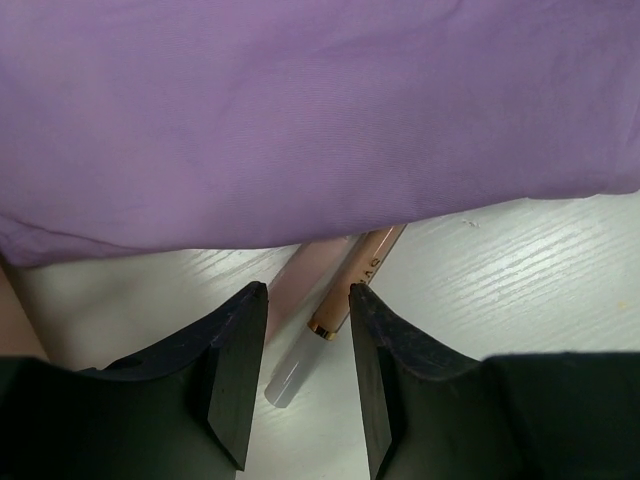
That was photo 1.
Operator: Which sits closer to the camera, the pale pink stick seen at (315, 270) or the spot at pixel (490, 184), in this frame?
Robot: the spot at pixel (490, 184)
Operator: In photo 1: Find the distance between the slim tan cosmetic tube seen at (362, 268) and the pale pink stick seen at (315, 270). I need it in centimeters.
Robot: 2.0 cm
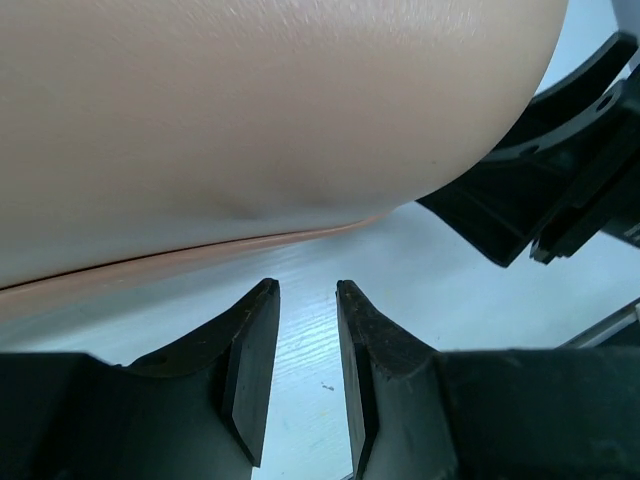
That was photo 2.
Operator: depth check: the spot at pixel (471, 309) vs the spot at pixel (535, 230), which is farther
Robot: the spot at pixel (471, 309)
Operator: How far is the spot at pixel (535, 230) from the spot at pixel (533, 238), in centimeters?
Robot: 0.5 cm
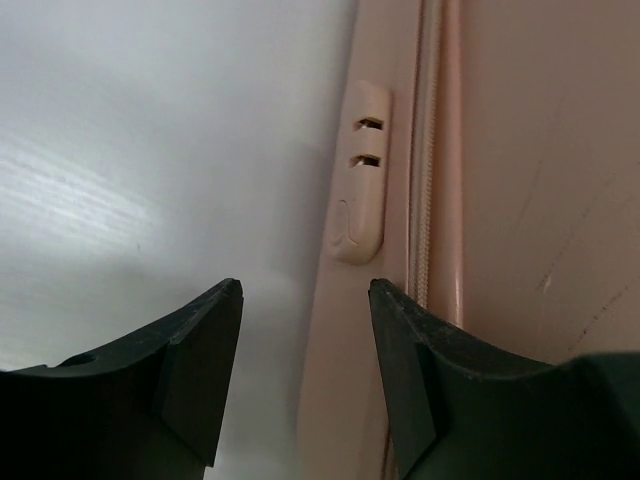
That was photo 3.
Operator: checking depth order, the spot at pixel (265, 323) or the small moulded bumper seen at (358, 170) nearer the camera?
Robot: the small moulded bumper seen at (358, 170)
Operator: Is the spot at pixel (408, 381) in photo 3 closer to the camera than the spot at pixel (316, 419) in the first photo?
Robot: yes
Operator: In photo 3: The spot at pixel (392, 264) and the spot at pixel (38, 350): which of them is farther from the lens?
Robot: the spot at pixel (38, 350)
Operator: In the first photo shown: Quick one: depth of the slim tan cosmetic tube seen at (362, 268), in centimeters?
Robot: 16.6 cm
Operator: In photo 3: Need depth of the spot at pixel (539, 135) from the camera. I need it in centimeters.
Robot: 12.8 cm
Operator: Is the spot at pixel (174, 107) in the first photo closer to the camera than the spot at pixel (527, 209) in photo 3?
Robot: no
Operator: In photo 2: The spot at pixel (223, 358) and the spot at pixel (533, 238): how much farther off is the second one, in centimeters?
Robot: 12.5 cm
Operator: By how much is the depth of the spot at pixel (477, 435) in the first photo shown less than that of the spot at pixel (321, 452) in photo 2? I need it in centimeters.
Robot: 25.4 cm
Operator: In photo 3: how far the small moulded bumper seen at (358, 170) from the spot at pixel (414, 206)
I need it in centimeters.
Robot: 3.0 cm
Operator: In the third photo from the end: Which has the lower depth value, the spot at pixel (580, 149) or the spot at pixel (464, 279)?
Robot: the spot at pixel (580, 149)
